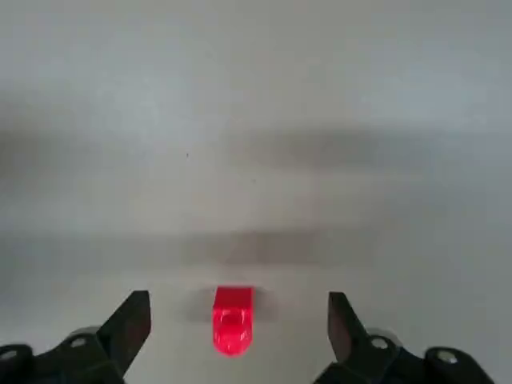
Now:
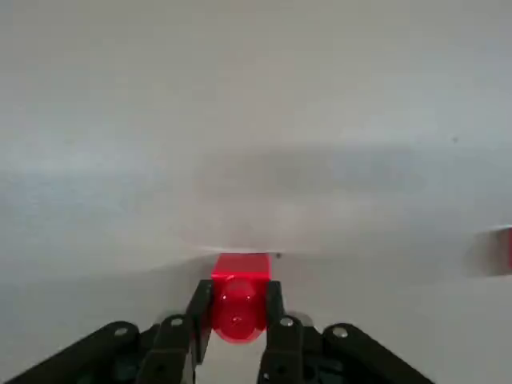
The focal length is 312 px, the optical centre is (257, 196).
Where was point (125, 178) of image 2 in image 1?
[467, 14]
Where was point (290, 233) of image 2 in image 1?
out of view
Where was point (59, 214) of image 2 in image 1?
[410, 41]
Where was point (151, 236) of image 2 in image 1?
[475, 67]
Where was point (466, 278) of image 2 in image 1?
out of view
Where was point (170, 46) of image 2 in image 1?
out of view
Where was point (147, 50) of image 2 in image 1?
out of view
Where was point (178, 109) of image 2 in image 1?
out of view
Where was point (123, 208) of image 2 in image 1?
[459, 41]
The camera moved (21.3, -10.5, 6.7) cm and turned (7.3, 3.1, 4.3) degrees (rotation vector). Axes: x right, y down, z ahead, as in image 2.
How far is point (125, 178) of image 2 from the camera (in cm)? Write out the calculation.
Same point in image 1: (467, 14)
Lens distortion: small
With the camera's turn undone = (467, 14) rotated by (-7.3, -3.1, -4.3) degrees = (420, 56)
Disparity in x = 420 - 125 = 295 px
Pixels from centre = 420 - 257 = 163 px
Depth = (focal length * move right - pixels from centre * move ahead) / disparity = (312 * 21.3 - 163 * 6.7) / 295 = (6645.6 - 1092.1) / 295 = 5553.5 / 295 = 18.8 cm
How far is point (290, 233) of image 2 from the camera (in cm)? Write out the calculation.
Same point in image 1: out of view, so can't triangulate
Depth by eye: about 19.7 cm
